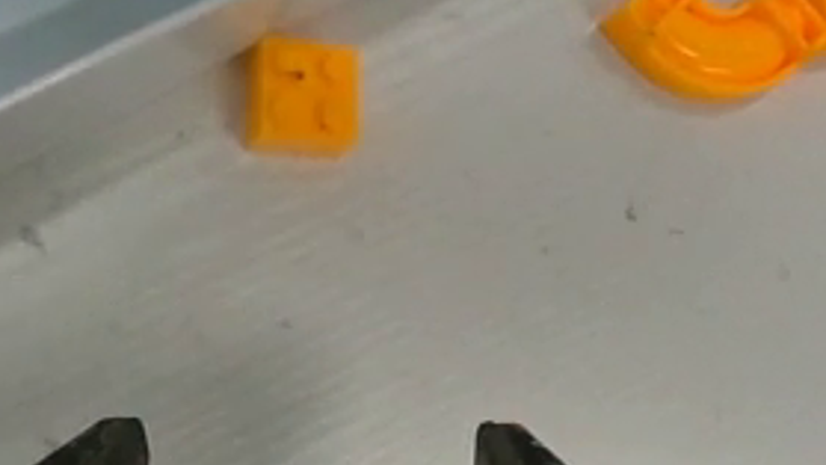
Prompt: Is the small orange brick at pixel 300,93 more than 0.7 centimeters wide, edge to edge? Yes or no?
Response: yes

